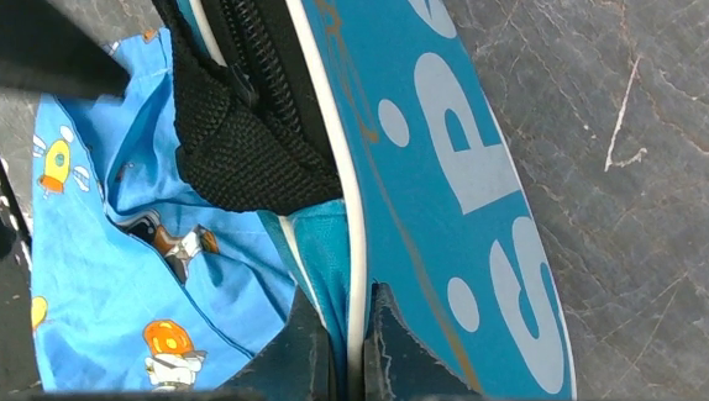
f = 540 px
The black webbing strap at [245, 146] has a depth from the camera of 11 centimeters.
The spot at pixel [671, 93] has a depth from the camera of 31 centimeters.
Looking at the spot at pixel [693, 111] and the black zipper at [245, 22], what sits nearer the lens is the black zipper at [245, 22].
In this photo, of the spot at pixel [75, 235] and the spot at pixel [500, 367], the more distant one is the spot at pixel [75, 235].
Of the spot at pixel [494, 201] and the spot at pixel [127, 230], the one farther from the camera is the spot at pixel [127, 230].
